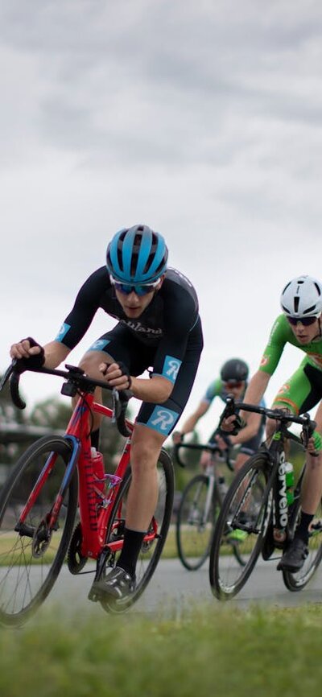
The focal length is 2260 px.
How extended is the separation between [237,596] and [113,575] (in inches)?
160

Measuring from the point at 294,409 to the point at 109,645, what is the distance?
10.8m

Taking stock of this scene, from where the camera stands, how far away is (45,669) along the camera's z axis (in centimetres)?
701

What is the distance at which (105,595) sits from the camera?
12750mm

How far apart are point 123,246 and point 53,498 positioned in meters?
1.44

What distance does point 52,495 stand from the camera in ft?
40.8

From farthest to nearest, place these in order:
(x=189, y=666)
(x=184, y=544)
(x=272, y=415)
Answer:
(x=184, y=544) > (x=272, y=415) > (x=189, y=666)

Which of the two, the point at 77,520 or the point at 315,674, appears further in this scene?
the point at 77,520

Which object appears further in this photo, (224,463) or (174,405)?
(224,463)

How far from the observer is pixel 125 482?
45.9 ft

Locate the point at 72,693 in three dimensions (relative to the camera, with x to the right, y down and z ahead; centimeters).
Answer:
(-27, 105, 689)

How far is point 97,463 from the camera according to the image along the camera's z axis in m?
13.2

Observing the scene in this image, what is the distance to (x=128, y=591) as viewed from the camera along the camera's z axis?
13.1 meters

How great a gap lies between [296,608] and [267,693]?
5.83 meters

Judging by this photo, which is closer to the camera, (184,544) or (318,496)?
(318,496)

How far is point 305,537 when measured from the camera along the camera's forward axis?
58.9ft

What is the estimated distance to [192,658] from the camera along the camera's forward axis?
749 centimetres

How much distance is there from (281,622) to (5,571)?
1928mm

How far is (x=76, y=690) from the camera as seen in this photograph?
694cm

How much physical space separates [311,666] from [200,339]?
619 centimetres

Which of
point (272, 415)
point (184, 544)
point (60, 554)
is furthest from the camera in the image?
point (184, 544)

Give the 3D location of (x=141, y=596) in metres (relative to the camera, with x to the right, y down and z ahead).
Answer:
(-0.13, 1.62, 14.75)

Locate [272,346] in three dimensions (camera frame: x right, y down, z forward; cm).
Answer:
(88, -2, 1780)
